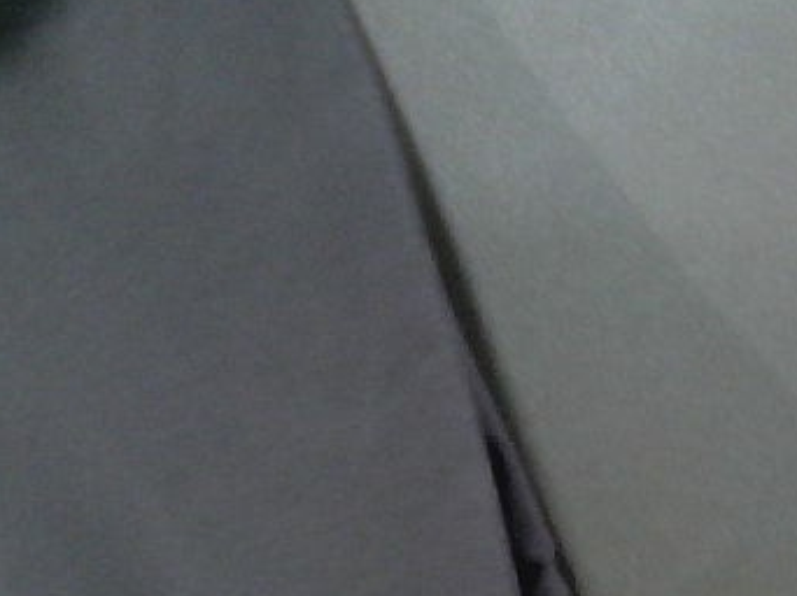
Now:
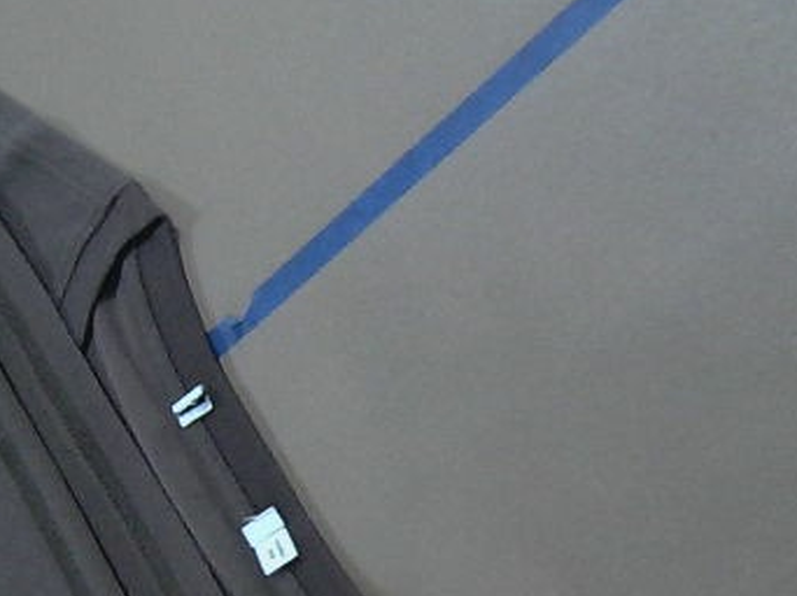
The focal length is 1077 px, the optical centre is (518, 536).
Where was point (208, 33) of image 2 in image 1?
out of view
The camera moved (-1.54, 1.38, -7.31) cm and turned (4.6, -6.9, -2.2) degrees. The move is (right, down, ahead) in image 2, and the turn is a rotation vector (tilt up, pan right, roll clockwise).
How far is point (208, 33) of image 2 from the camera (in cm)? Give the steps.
Match in image 1: out of view, so can't triangulate
Depth by eye: about 34.9 cm
